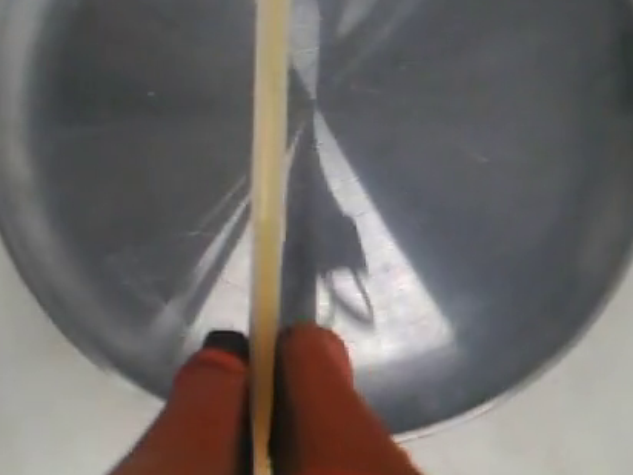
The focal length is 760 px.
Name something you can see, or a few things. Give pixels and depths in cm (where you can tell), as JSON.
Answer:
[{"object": "stick", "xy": [274, 79]}, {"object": "plate", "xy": [501, 79], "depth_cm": 30.7}]

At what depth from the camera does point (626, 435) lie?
304 mm

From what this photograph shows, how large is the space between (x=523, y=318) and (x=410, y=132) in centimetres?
8.4

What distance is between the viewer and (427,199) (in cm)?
30.6

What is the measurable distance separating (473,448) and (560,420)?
3.4 centimetres

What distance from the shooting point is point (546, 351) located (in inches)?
11.64

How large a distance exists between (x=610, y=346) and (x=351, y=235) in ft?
0.35

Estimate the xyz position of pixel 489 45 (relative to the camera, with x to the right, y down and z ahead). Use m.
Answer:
(0.070, -0.078, 0.307)

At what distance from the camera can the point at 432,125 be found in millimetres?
307

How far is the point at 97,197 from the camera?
30.1cm

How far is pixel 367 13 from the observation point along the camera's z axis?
307 millimetres

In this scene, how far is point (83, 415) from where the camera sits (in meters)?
0.30

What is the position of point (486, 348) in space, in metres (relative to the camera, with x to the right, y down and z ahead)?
(0.065, 0.042, 0.300)

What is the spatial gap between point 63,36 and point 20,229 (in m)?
0.08

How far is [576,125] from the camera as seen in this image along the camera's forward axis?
0.30 metres
